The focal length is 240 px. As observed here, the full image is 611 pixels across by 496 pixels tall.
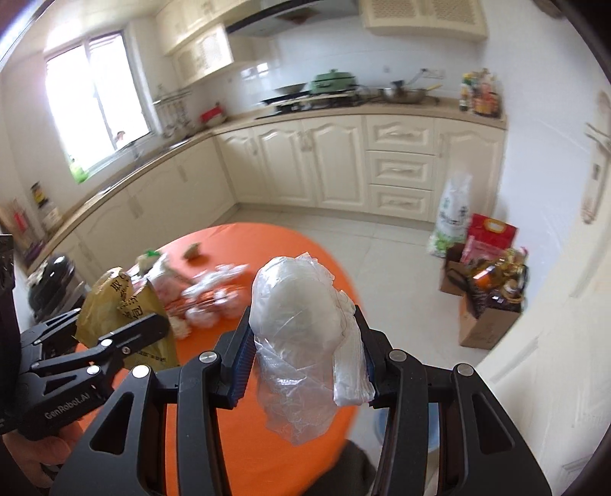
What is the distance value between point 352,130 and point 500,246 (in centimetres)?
93.5

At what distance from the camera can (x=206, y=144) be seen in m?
1.534

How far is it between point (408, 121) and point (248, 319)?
1221 millimetres

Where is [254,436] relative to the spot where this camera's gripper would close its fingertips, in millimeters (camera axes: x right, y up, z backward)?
(-44, -141, -43)

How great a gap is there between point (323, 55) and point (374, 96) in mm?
543

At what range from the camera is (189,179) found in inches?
58.56

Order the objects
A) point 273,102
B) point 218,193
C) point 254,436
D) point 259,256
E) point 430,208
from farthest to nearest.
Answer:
point 218,193, point 273,102, point 430,208, point 259,256, point 254,436

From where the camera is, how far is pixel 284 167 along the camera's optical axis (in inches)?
59.00

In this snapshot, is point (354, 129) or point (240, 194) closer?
point (354, 129)

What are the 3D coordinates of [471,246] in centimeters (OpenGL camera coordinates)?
(74.4, 2.2, -82.2)

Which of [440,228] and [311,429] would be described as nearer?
[311,429]

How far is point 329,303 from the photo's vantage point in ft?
0.302

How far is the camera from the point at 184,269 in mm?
397

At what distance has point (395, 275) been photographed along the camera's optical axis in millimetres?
1122

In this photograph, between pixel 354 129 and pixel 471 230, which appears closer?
pixel 471 230

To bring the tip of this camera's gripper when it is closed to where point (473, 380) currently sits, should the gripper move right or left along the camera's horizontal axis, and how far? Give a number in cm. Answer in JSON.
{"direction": "right", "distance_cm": 5.8}

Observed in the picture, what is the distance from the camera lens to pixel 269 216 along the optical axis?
1.785 metres

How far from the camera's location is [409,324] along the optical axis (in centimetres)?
90.1

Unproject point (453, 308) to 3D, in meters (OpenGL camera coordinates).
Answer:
(0.708, -0.264, -0.893)

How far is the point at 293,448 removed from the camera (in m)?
0.158

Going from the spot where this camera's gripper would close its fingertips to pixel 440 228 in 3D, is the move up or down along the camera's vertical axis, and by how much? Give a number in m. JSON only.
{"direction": "up", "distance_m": 0.151}

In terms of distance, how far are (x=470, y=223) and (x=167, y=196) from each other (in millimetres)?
1709

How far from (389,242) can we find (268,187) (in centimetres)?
93.7

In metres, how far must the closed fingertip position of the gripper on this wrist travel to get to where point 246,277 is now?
0.233

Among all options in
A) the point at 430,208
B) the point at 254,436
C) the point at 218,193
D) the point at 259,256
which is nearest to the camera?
the point at 254,436

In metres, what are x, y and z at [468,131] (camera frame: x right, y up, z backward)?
(0.817, 0.583, -0.812)

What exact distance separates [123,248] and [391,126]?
1654 mm
